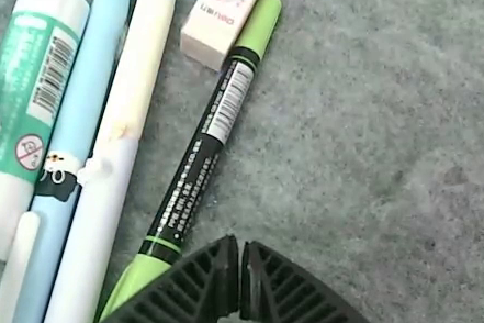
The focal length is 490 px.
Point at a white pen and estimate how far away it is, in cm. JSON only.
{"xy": [105, 175], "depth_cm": 14.3}
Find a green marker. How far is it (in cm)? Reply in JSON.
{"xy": [161, 248], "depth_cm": 14.4}
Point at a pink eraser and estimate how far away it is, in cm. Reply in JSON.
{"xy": [215, 21], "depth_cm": 16.0}
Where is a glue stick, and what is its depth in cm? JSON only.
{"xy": [0, 171], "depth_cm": 13.0}
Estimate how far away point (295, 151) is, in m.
0.167
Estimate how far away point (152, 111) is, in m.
0.161
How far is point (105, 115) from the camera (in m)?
0.148
